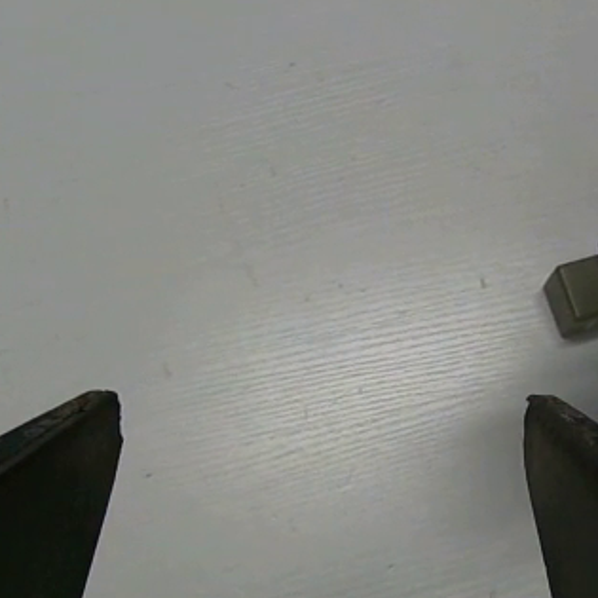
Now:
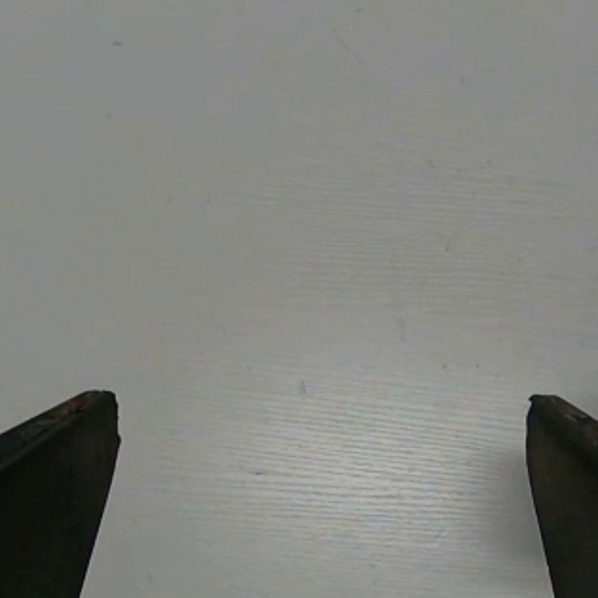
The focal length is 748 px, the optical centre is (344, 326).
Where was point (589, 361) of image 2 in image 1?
[454, 243]
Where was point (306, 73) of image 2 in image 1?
[68, 29]
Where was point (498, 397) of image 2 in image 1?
[373, 312]
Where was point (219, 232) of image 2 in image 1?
[28, 235]
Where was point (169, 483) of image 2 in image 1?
hidden
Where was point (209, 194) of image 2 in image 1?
[5, 197]
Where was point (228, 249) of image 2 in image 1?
[44, 250]
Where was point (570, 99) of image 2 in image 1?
out of view
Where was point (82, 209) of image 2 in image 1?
out of view
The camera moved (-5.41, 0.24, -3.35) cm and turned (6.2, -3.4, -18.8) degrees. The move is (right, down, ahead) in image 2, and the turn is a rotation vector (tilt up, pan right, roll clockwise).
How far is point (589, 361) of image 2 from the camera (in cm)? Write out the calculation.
Same point in image 1: (454, 243)
Lens distortion: small
Corrected for the turn = (454, 243) rotated by (-6.2, 3.4, 18.8) degrees = (507, 370)
Parallax in x = 507 - 589 = -82 px
Pixels from centre = 507 - 344 = 163 px
Depth = (focal length * move right - pixels from centre * move ahead) / parallax = (748 * (-5.41) - 163 * (-3.35)) / (-82) = (-4046.68 - (-546.05)) / (-82) = -3500.63 / (-82) = 42.7 cm
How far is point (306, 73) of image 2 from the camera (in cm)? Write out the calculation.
Same point in image 1: (68, 29)
Lens distortion: small
Corrected for the turn = (68, 29) rotated by (-6.2, 3.4, 18.8) degrees = (217, 61)
Parallax in x = 217 - 306 = -89 px
Pixels from centre = 217 - 344 = -127 px
Depth = (focal length * move right - pixels from centre * move ahead) / parallax = (748 * (-5.41) - (-127) * (-3.35)) / (-89) = (-4046.68 - 425.45) / (-89) = -4472.13 / (-89) = 50.2 cm
